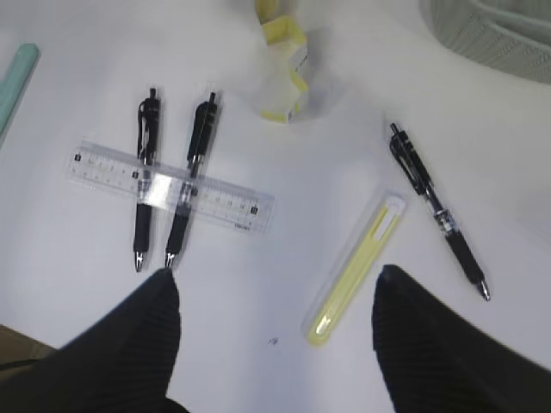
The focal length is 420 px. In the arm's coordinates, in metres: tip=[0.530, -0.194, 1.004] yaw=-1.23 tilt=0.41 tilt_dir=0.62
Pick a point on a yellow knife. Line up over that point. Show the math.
Yellow knife: at (356, 268)
Spot straight below the gripper: (299, 212)
Offset right in the image ~ 0.044 m
Offset up in the image ~ -0.041 m
Image right, in the arm's axes = (cos(yaw), sin(yaw)) = (cos(-1.23), sin(-1.23)) = (0.334, -0.942)
Image up, in the arm's axes = (-sin(yaw), cos(yaw)) = (0.942, 0.334)
Move = offset right * image right + offset up * image up = 0.044 * (0.334, -0.942) + (-0.041) * (0.942, 0.334) = (-0.024, -0.055) m
Goal = tip + move = (0.530, -0.194) + (-0.024, -0.055) = (0.506, -0.249) m
Distance to move = sqrt((-0.024)**2 + (-0.055)**2) = 0.060 m
Lined up before moving (within 0.02 m)? 0.060 >= 0.02, so no
